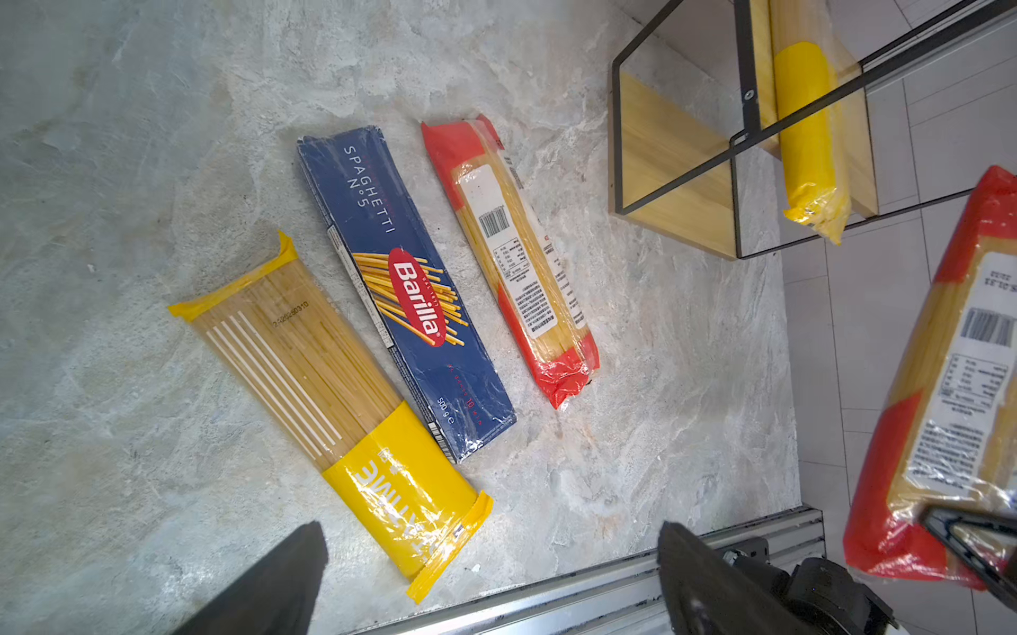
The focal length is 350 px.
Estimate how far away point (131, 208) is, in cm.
23.8
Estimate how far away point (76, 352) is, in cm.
21.9
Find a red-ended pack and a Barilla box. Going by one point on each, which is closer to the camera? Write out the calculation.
Red-ended pack: at (510, 241), depth: about 36.3 cm
Barilla box: at (404, 283), depth: about 29.2 cm
Compare the depths: 29.2 < 36.3
Closer: Barilla box
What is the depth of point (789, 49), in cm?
34.2
